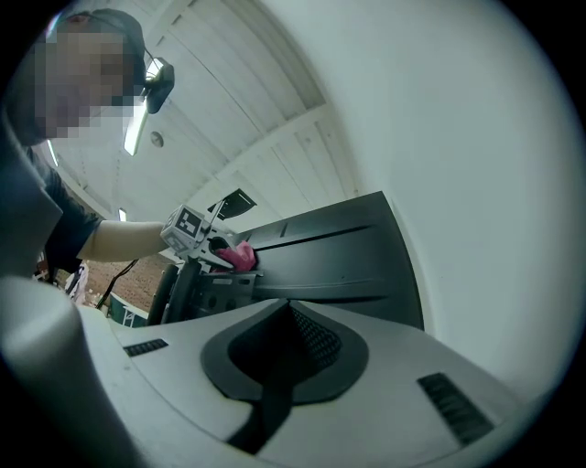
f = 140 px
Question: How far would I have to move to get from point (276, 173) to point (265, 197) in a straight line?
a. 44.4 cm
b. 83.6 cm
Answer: a

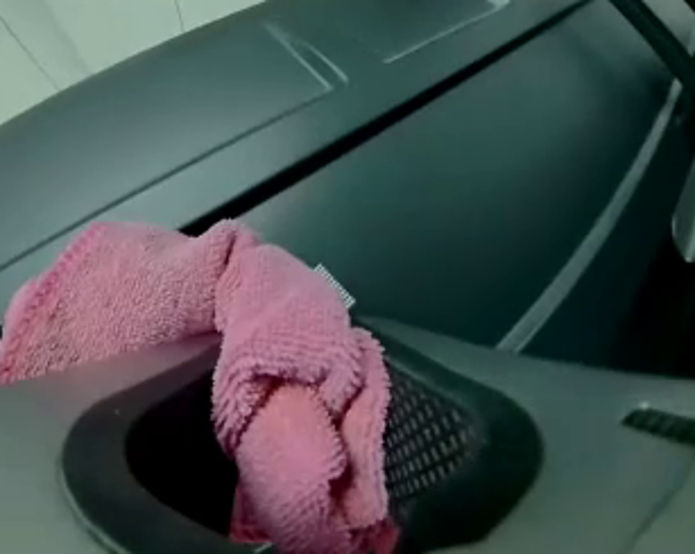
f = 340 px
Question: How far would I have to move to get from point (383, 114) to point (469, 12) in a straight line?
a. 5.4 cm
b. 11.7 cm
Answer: b

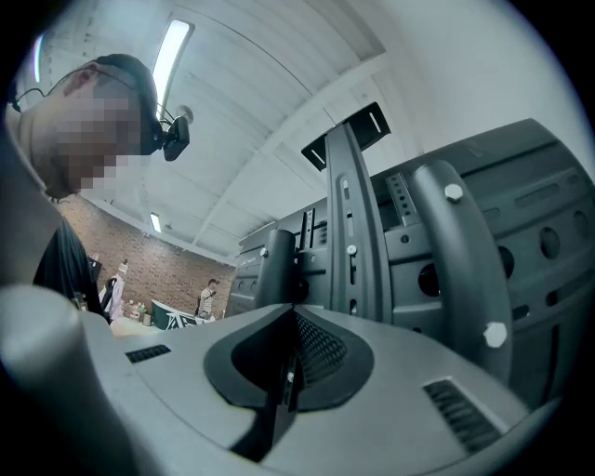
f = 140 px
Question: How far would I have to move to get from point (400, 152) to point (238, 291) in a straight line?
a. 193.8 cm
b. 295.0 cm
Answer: a

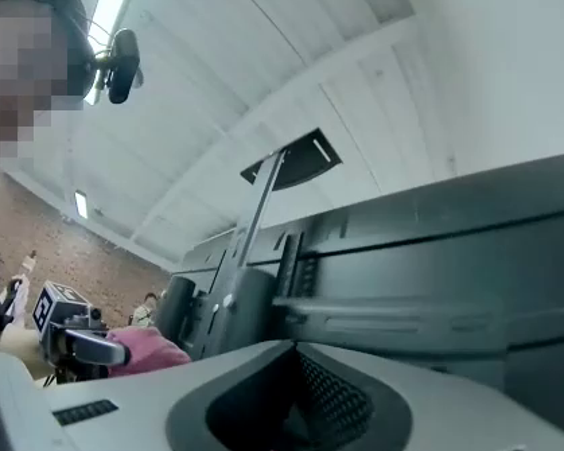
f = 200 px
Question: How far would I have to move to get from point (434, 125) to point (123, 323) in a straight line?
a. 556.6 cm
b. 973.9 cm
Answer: a

